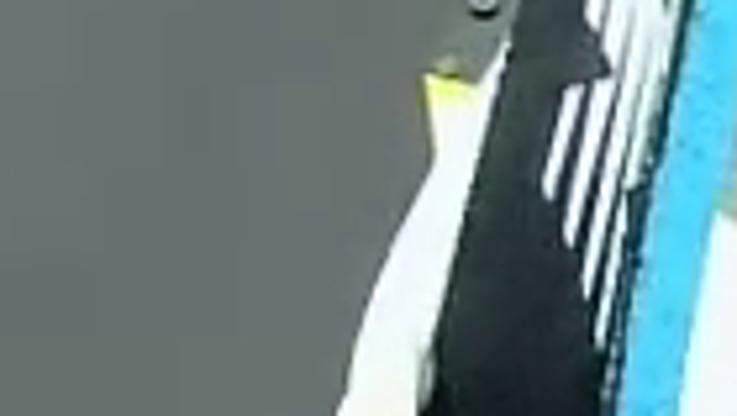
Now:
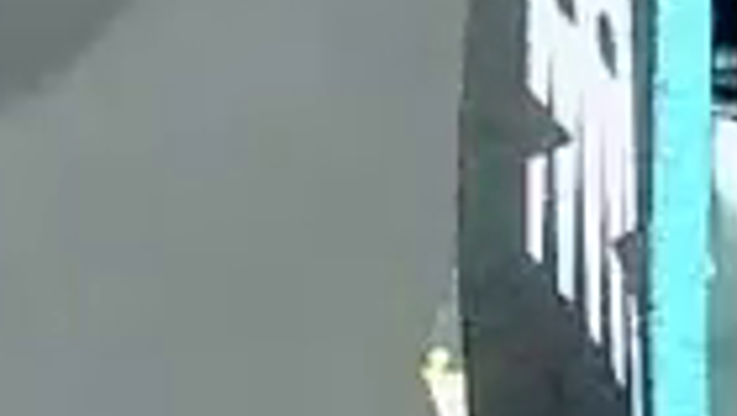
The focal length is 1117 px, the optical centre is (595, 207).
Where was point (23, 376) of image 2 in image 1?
out of view
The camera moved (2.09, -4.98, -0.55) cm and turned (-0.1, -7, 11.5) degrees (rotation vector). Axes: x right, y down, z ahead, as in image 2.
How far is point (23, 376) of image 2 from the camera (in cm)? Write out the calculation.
Match in image 1: out of view, so can't triangulate
Depth by eye ~ 29.2 cm
